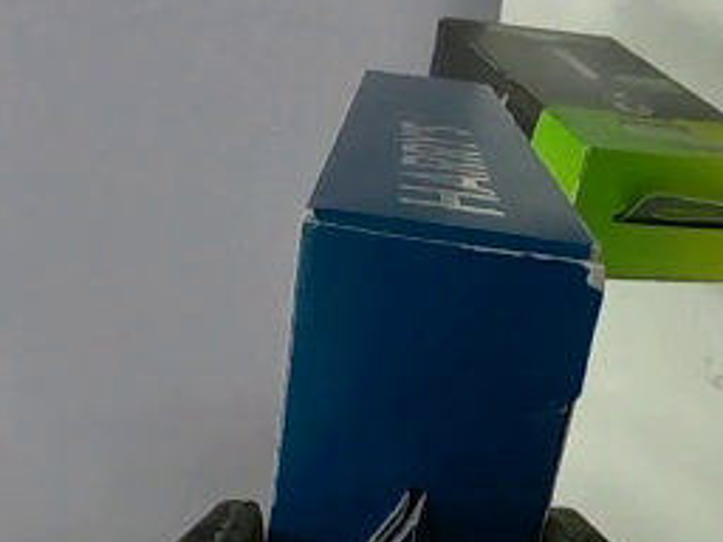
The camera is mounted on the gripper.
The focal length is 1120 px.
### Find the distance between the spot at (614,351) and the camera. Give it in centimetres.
Around 57.5 cm.

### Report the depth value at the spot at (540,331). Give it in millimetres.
Its depth is about 122 mm.

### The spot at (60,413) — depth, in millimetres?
That's 734 mm.

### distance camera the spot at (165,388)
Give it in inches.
The spot at (165,388) sits about 29.6 in away.

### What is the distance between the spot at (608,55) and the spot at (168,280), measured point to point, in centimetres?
About 33.0 cm, straight-line.

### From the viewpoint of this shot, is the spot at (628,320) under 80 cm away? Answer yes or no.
Yes

